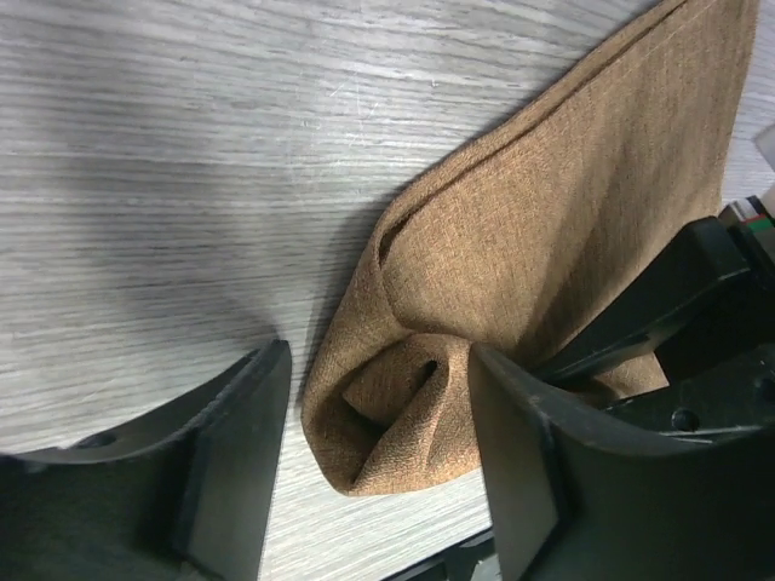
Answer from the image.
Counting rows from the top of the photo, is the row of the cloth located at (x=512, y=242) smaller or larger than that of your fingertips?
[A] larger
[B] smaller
[B]
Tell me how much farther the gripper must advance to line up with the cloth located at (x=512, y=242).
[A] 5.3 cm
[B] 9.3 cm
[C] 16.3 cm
[A]
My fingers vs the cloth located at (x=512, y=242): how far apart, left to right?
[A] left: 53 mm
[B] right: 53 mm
[B]
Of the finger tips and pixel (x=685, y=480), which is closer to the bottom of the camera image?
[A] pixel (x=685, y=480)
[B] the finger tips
[A]
